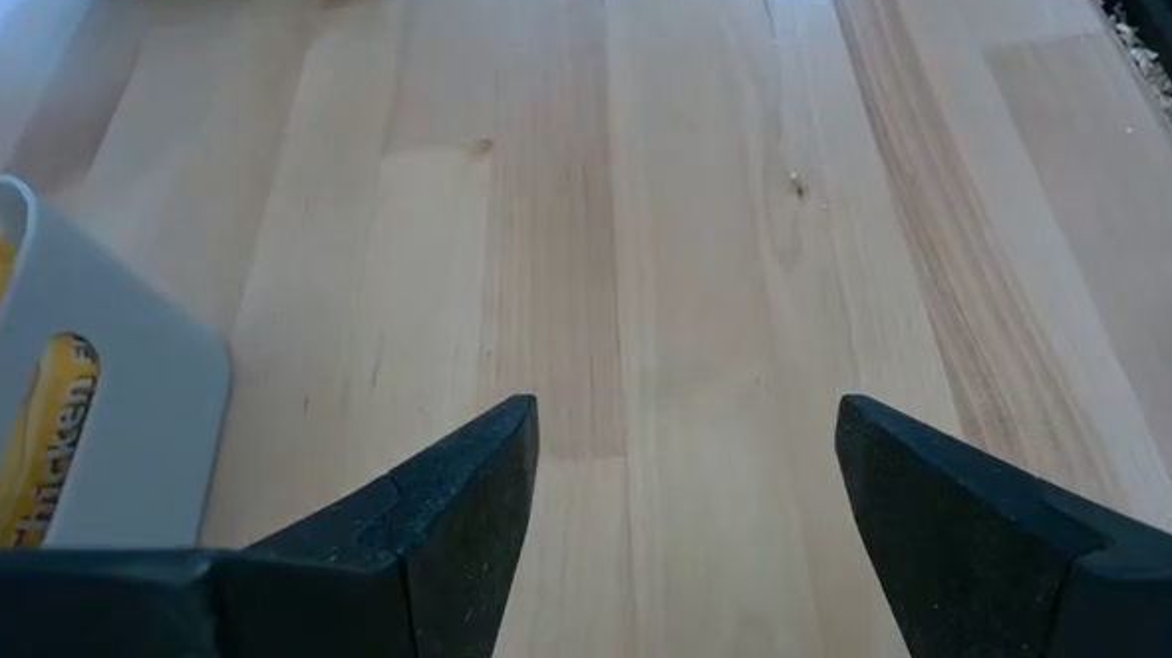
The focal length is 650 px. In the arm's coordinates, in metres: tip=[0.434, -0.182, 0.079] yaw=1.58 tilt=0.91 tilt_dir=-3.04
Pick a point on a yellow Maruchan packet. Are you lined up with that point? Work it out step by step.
Yellow Maruchan packet: at (26, 488)
Going straight down, the gripper lands at: (699, 528)
Error right in the picture ≈ -0.151 m
Error up in the picture ≈ 0.000 m
Picture right, in the arm's axes = (cos(yaw), sin(yaw)) = (cos(1.58), sin(1.58)) = (-0.009, 1.000)
Picture up, in the arm's axes = (-sin(yaw), cos(yaw)) = (-1.000, -0.009)
Move = error right × picture right + error up × picture up = -0.151 × (-0.009, 1.000) + 0.000 × (-1.000, -0.009) = (0.001, -0.151) m
Goal = tip + move = (0.434, -0.182) + (0.001, -0.151) = (0.435, -0.333) m
Length of the move = √(0.001² + (-0.151)²) = 0.151 m
Lined up (within 0.02 m)? 0.151 ≥ 0.02, so no
